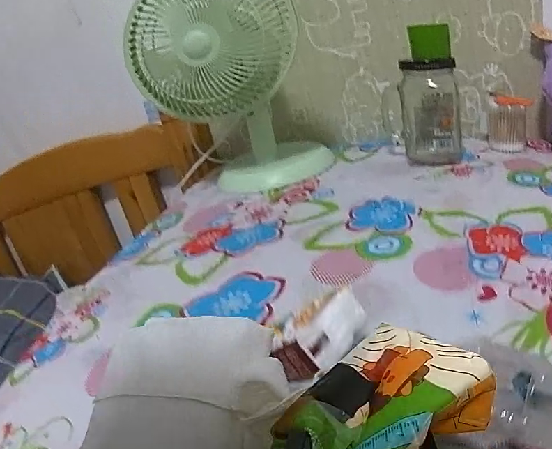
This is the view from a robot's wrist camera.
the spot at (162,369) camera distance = 13.9cm.
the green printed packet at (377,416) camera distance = 10.2cm.
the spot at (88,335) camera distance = 36.2cm.
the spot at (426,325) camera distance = 25.9cm.
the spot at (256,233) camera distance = 45.7cm.
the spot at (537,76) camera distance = 55.1cm.
